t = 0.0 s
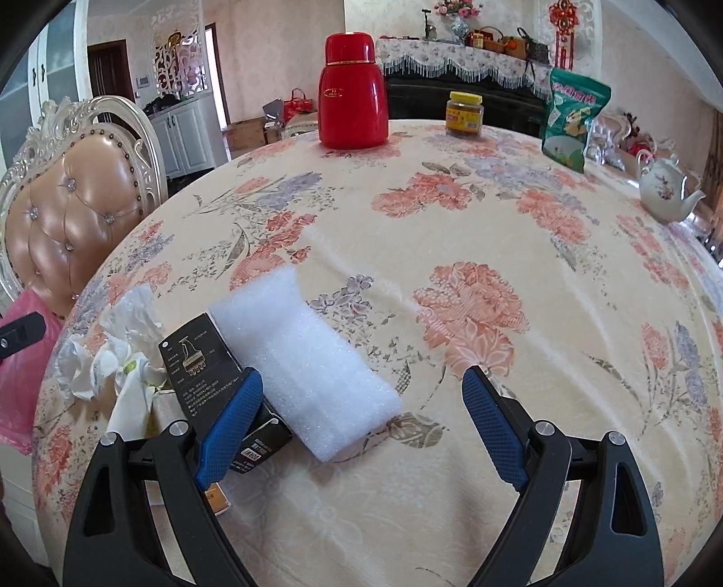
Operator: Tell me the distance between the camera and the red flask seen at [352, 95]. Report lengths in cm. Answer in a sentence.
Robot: The estimated depth of the red flask seen at [352, 95] from the camera is 39.7 centimeters.
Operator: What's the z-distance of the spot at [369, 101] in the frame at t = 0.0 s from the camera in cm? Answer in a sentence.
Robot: The image puts the spot at [369, 101] in the frame at t = 0.0 s at a depth of 40.9 centimeters.
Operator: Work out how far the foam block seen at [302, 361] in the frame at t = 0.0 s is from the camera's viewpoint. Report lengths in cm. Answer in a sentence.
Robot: The foam block seen at [302, 361] in the frame at t = 0.0 s has a depth from the camera of 13.3 centimeters.
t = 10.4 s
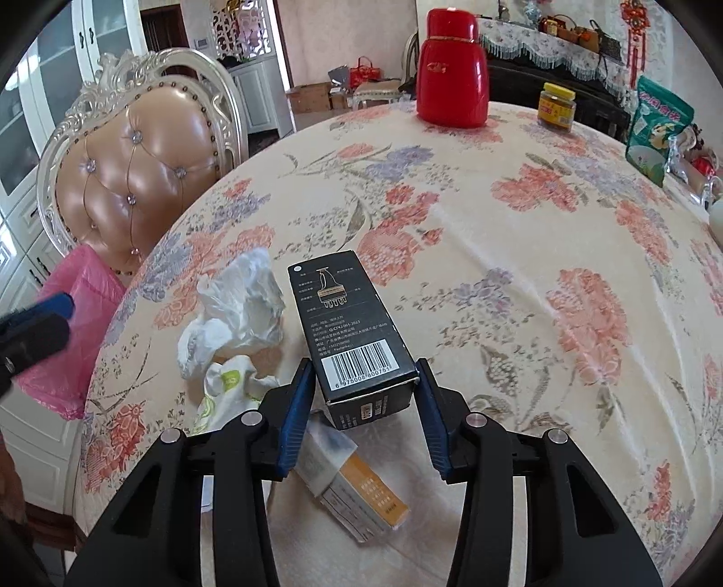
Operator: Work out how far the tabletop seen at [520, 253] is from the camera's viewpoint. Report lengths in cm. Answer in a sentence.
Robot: The distance between the camera and the tabletop seen at [520, 253] comes out to 21.2 centimeters.
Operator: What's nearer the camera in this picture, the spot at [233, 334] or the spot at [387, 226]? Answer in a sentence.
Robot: Of the spot at [233, 334] and the spot at [387, 226], the one in front from the camera's view is the spot at [233, 334].
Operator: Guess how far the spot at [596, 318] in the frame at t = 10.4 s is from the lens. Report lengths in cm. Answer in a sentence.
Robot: The camera is separated from the spot at [596, 318] in the frame at t = 10.4 s by 16.3 centimeters.
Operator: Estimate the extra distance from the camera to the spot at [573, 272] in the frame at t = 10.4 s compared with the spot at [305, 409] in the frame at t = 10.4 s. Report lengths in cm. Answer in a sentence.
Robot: Relative to the camera, the spot at [573, 272] in the frame at t = 10.4 s is deeper than the spot at [305, 409] in the frame at t = 10.4 s by 9.7 centimeters.
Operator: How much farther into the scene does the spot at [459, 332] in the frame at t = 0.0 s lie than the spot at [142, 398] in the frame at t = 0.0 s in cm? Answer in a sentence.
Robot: The spot at [459, 332] in the frame at t = 0.0 s is farther from the camera than the spot at [142, 398] in the frame at t = 0.0 s by 7.8 centimeters.
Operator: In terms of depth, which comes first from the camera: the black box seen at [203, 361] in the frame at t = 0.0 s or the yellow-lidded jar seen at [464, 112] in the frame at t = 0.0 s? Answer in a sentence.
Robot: Measured from the camera, the closer of the black box seen at [203, 361] in the frame at t = 0.0 s and the yellow-lidded jar seen at [464, 112] in the frame at t = 0.0 s is the black box.
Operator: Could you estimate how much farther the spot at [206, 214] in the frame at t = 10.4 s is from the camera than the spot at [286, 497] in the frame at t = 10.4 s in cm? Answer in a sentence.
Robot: The spot at [206, 214] in the frame at t = 10.4 s is farther from the camera than the spot at [286, 497] in the frame at t = 10.4 s by 18.8 centimeters.
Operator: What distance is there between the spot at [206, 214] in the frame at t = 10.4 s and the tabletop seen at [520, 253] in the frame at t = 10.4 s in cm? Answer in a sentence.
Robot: Going straight from the spot at [206, 214] in the frame at t = 10.4 s to the tabletop seen at [520, 253] in the frame at t = 10.4 s covers 35.4 centimeters.
